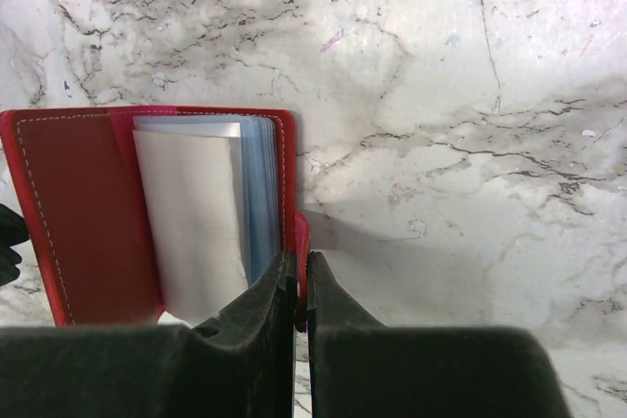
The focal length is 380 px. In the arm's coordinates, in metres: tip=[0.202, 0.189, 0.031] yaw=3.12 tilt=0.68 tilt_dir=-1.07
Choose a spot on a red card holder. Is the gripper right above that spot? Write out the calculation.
Red card holder: at (69, 145)
Spot straight below the gripper: (320, 243)
Gap right in the picture ≈ -0.076 m
Gap up in the picture ≈ 0.045 m
Picture right, in the arm's axes = (cos(yaw), sin(yaw)) = (cos(3.12), sin(3.12)) = (-1.000, 0.022)
Picture up, in the arm's axes = (-sin(yaw), cos(yaw)) = (-0.022, -1.000)
Move = gap right × picture right + gap up × picture up = -0.076 × (-1.000, 0.022) + 0.045 × (-0.022, -1.000) = (0.075, -0.047) m
Goal = tip + move = (0.202, 0.189) + (0.075, -0.047) = (0.277, 0.142) m
Length of the move = √(0.075² + (-0.047)²) = 0.089 m
Lined up (within 0.02 m)? 0.089 ≥ 0.02, so no
